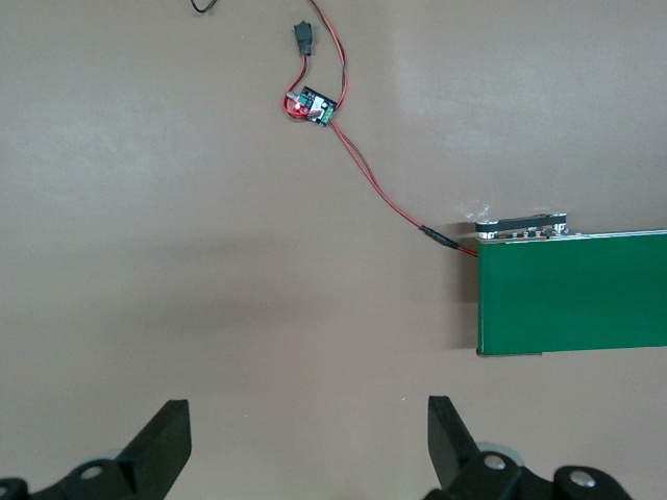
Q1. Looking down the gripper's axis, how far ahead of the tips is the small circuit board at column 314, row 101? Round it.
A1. 38 cm

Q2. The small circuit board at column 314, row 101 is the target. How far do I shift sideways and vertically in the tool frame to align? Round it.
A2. left 2 cm, then up 23 cm

